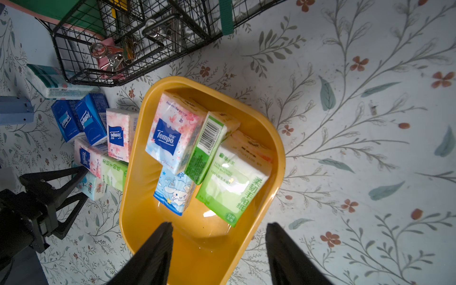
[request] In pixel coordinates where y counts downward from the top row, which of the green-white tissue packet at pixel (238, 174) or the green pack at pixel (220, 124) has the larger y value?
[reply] The green-white tissue packet
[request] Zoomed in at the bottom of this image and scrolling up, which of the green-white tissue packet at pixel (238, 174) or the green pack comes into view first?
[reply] The green-white tissue packet
